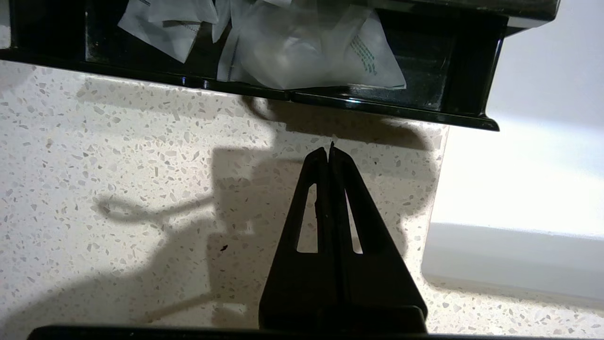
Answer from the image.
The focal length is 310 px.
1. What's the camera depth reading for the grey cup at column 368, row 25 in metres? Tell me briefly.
No grey cup in view, so I can't say.
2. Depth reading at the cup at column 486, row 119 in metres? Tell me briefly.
This photo doesn't show any cup.
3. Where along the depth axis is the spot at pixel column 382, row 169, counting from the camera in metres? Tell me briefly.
The camera is 0.192 m from the spot at pixel column 382, row 169.
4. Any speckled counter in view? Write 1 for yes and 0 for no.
1
